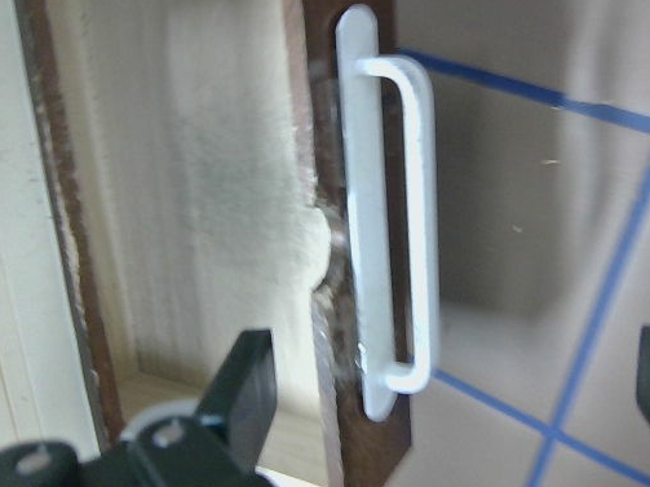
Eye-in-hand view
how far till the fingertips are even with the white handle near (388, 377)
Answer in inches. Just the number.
5.0
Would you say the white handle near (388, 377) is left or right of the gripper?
left
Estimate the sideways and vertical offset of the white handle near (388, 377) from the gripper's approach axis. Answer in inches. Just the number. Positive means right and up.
(-1.0, -3.3)
